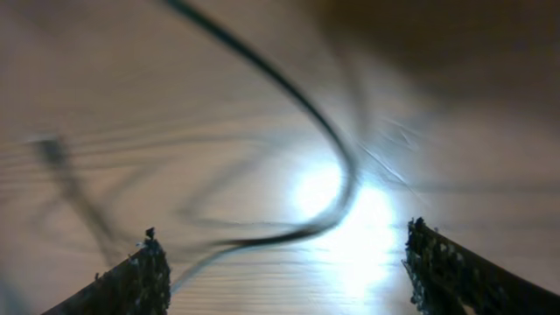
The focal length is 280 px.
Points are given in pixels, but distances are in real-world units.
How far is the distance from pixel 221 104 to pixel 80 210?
194mm

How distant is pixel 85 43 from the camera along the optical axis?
20.4cm

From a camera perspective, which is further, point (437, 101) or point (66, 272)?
point (66, 272)

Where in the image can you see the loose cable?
[348,161]

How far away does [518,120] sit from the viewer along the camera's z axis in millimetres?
133

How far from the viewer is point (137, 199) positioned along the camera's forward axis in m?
0.237

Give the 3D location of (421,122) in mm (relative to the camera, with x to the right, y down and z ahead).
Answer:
(75, -17, 147)

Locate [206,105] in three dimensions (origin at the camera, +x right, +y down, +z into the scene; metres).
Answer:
(-0.047, -0.033, 0.187)

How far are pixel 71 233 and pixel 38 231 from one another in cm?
5.3

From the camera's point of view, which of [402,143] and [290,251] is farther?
[290,251]

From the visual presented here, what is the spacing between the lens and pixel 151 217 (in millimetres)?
238

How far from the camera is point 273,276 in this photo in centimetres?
21.3

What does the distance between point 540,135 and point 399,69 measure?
0.234 ft

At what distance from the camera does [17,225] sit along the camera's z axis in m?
0.316

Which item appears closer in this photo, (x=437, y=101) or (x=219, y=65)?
(x=437, y=101)

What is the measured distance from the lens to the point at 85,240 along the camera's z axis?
282 millimetres

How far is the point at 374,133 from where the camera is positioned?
15.6cm

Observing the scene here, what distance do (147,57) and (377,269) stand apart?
0.206 m
